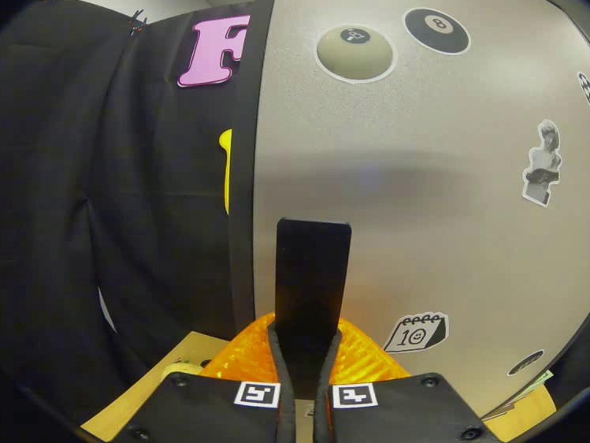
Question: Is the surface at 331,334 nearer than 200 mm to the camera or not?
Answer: Yes

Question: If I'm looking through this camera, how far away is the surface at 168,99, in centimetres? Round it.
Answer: Roughly 60 cm

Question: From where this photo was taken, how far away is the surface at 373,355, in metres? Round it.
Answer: Roughly 0.09 m

